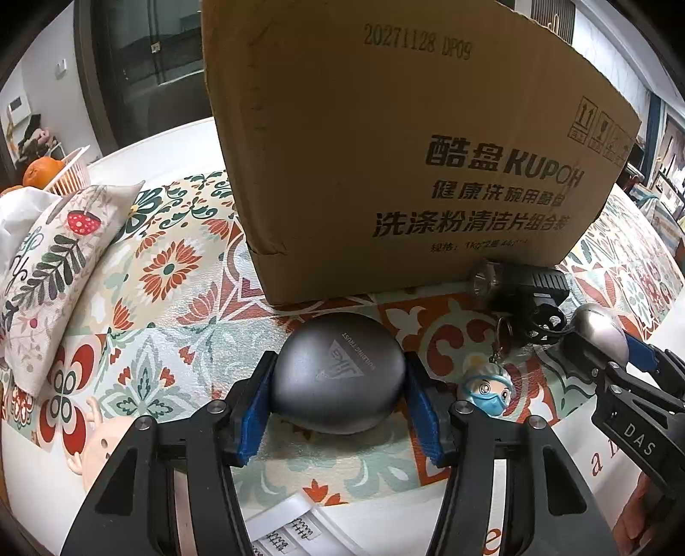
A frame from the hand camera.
- Depth of point (520, 247) from the viewer? Roughly is fine.
- Point (520, 247) appears at a camera distance of 131 millimeters.
- What's the depth to the dark grey rounded case at (338, 378)? Roughly is fine.
- The dark grey rounded case at (338, 378) sits 93 millimeters from the camera.
- Check whether the distance from the camera to the tall cardboard box at (407, 149) exceeds 30 millimeters. (Y/N)
- Y
- How much further from the camera does point (435, 246) appear to be than the small masked figurine keychain at (486, 391)? Roughly is fine.
- Compared with the small masked figurine keychain at (486, 391), point (435, 246) is farther from the lens by 26 millimeters.
- Where along the depth axis is the black flashlight at (522, 286), counting from the camera? Roughly is fine.
- As far as I can tell, the black flashlight at (522, 286) is 120 millimeters from the camera.
- Of point (548, 288) and point (448, 413), which sits deeper in the scene?
- Of the two, point (548, 288) and point (448, 413), the farther is point (548, 288).
